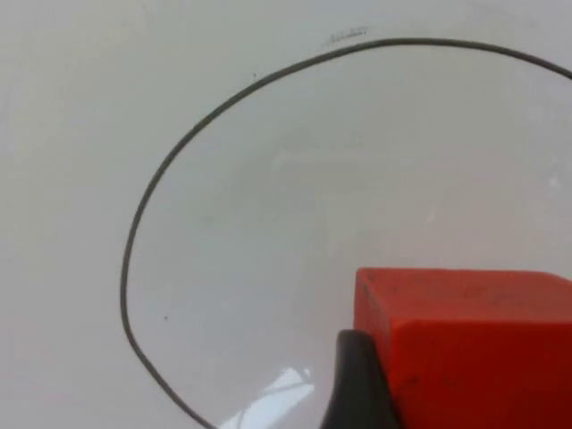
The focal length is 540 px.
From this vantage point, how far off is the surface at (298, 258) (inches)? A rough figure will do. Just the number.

6

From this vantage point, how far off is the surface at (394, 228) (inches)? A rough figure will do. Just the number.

6

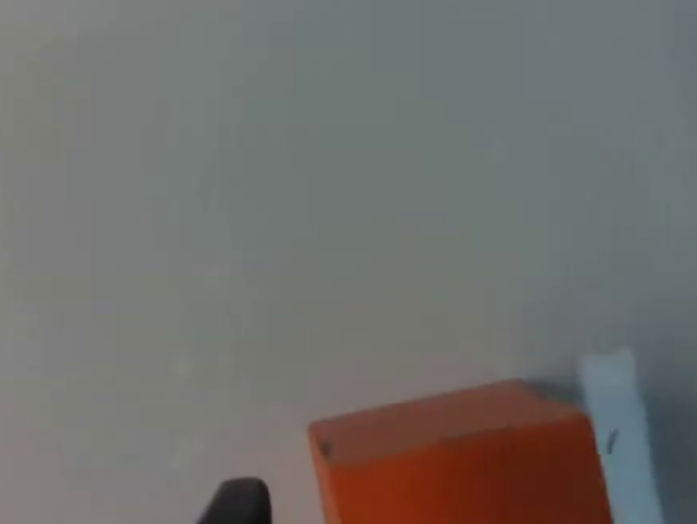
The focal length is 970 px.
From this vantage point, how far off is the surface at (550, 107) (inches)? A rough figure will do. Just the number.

10

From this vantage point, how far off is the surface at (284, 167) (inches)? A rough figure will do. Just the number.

10

